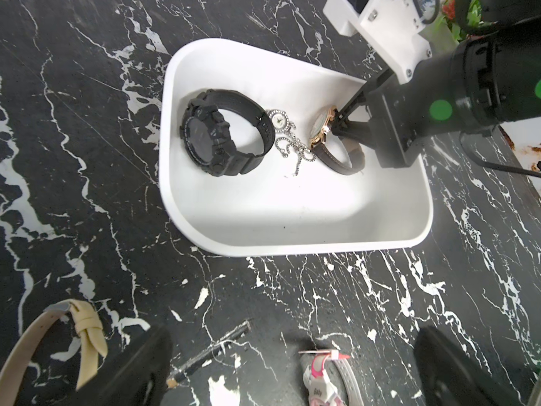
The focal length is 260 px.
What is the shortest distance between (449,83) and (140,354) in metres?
0.215

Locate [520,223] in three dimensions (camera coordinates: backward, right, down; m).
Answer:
(-0.398, 0.421, 0.032)

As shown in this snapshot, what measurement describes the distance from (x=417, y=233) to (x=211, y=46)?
228mm

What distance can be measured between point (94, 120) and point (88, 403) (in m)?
0.211

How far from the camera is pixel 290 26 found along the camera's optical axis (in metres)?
0.339

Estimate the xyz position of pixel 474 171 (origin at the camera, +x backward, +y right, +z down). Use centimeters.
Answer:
(-39.6, 34.0, -4.9)

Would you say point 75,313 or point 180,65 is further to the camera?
point 180,65

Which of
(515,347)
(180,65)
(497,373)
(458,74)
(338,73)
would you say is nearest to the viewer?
(458,74)

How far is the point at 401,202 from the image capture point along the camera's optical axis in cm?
26.7

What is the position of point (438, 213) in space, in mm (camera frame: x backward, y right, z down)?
(-335, 231, 13)

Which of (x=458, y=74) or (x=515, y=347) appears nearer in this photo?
(x=458, y=74)

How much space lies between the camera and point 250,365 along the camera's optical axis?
0.675 ft

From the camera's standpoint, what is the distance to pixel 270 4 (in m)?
0.338

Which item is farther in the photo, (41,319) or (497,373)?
(497,373)

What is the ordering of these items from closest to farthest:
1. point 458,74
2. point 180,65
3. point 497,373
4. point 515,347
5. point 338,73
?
point 458,74 → point 180,65 → point 338,73 → point 497,373 → point 515,347

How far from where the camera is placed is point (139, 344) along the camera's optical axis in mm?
86

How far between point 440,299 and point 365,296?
111mm

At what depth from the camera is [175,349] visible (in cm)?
19.3

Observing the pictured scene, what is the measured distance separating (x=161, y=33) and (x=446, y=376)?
0.327 m

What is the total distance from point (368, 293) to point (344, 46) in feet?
1.067

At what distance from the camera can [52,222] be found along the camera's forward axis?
0.629 ft

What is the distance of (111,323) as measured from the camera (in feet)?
0.611

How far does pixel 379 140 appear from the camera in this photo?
201 mm
